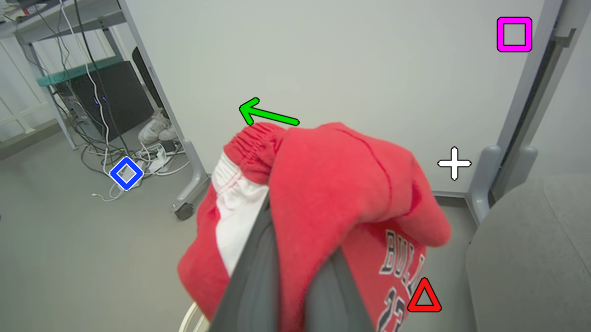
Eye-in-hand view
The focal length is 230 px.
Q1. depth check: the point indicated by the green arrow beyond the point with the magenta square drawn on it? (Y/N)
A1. Y

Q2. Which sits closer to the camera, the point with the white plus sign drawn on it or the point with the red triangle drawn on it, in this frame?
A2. The point with the red triangle drawn on it

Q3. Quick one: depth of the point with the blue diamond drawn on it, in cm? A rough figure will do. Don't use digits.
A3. One hundred fifteen centimetres

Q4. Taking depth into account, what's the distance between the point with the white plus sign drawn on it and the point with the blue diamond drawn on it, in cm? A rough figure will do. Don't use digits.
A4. One hundred forty-one centimetres

